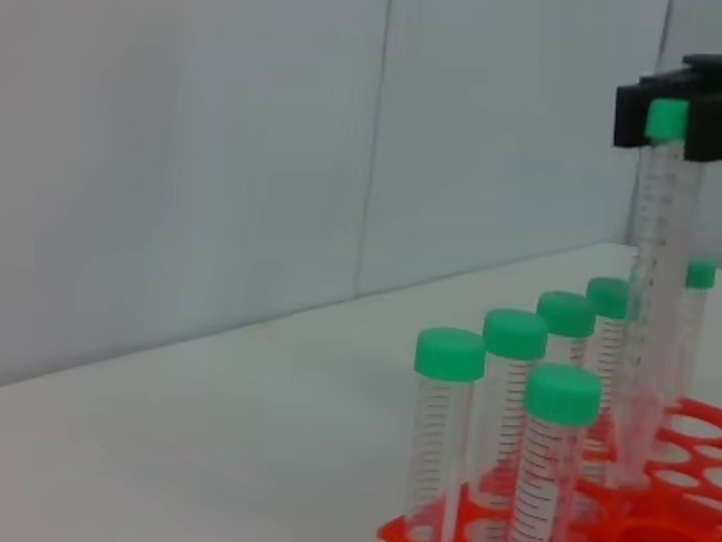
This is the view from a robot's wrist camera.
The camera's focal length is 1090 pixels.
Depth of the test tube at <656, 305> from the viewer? Roughly 37.5 centimetres.
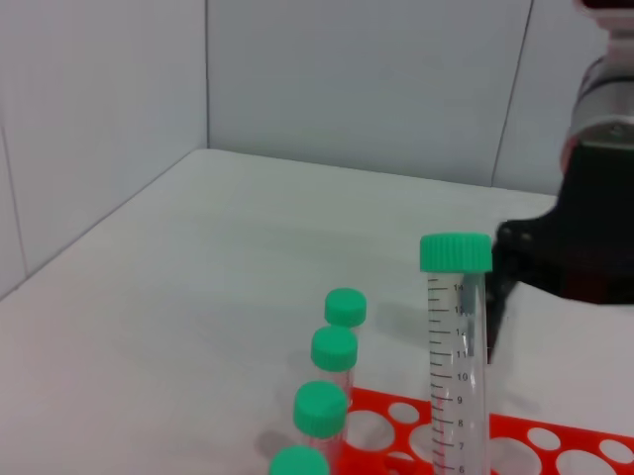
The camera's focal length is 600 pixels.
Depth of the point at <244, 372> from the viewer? Roughly 42.2 centimetres.
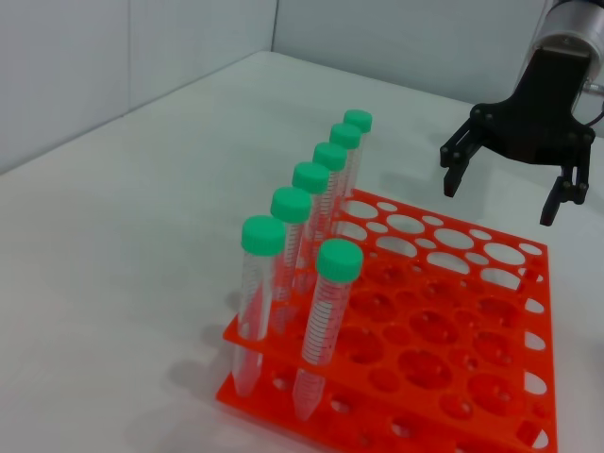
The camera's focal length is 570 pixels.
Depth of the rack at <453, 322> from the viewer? Roughly 33.7 centimetres.
